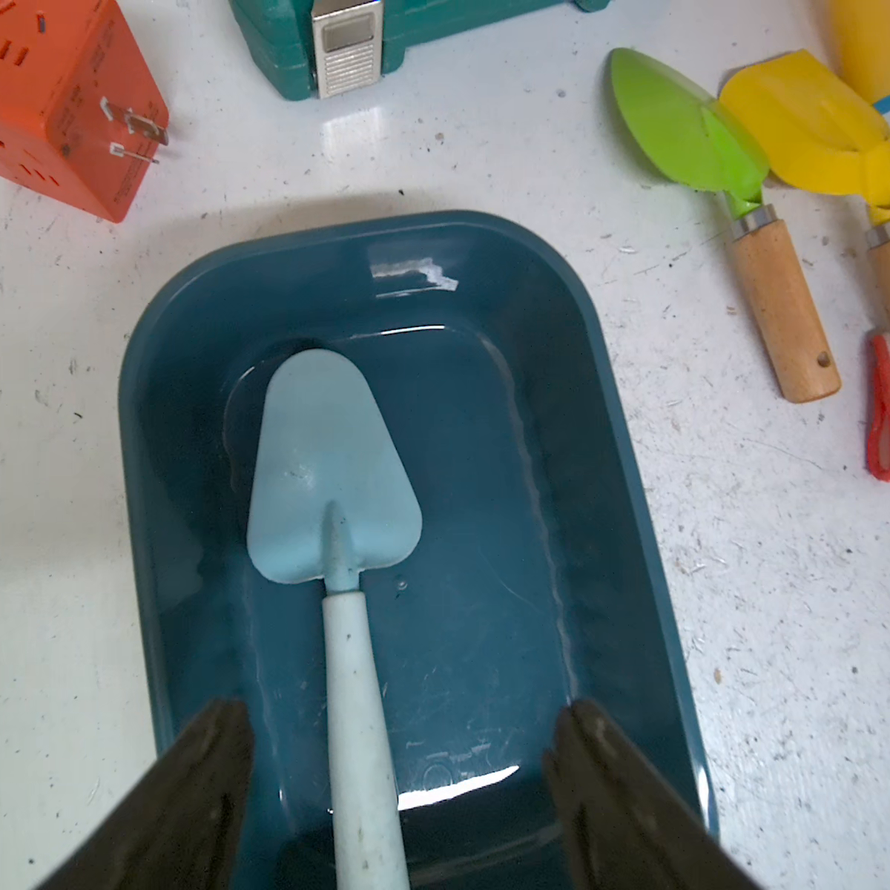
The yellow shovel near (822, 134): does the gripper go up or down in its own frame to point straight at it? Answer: up
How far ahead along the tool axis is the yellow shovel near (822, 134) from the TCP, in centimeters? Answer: 21.9 cm
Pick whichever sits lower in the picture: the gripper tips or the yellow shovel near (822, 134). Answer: the gripper tips
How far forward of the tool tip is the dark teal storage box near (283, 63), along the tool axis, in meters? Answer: 0.208 m
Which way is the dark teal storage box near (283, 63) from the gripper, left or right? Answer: left
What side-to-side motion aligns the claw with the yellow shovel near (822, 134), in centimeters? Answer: 20.7 cm right
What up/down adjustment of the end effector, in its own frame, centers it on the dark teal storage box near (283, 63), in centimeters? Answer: 13.0 cm up
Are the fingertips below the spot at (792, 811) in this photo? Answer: no
